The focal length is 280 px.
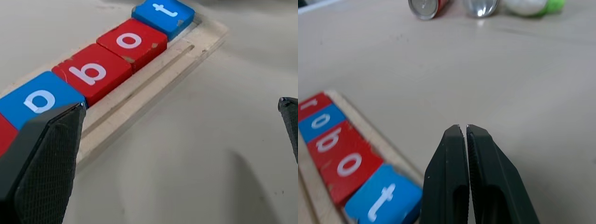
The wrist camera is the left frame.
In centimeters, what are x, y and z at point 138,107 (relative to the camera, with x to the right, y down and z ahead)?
(-0.5, -0.2, 13.6)

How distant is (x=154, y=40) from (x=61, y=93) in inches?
2.39

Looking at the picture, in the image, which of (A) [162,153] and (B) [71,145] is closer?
(B) [71,145]

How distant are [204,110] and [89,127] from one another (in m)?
0.056

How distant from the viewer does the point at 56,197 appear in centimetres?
7.7

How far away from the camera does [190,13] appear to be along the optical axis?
0.571 feet

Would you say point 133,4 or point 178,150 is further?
point 133,4

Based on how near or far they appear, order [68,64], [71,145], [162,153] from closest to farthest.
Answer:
[71,145] → [162,153] → [68,64]

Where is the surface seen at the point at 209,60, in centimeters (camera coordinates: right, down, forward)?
(3.6, -3.0, 16.2)

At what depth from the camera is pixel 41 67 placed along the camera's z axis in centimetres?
15.7

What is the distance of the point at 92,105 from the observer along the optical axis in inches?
5.36

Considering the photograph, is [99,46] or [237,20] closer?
[99,46]

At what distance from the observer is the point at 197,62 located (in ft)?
0.526

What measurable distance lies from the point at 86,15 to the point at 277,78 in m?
0.130

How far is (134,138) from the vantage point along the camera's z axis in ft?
0.425

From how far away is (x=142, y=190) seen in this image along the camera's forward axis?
0.373 feet

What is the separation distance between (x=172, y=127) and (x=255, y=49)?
3.13 inches

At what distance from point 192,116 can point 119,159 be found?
41 mm

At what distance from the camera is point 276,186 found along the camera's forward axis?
113 mm

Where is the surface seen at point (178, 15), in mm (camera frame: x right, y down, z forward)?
(18, -61, 172)

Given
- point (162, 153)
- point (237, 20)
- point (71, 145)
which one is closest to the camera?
point (71, 145)

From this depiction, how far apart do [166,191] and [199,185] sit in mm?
14

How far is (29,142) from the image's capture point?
71 millimetres
